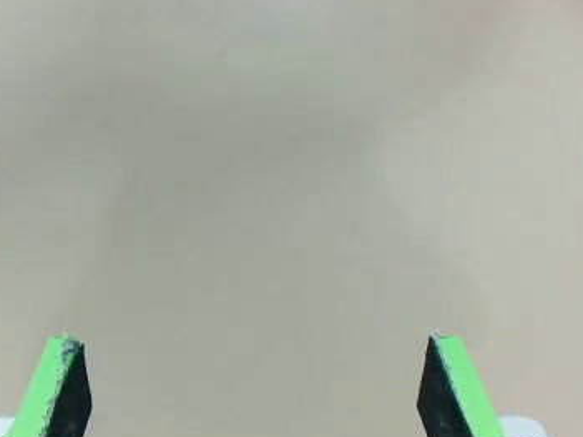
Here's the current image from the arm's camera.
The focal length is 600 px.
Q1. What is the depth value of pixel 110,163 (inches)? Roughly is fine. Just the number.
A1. 13

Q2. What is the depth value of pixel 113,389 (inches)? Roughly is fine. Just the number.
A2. 11

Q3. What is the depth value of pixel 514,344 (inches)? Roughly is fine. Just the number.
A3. 11

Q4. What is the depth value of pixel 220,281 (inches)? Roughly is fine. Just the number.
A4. 12

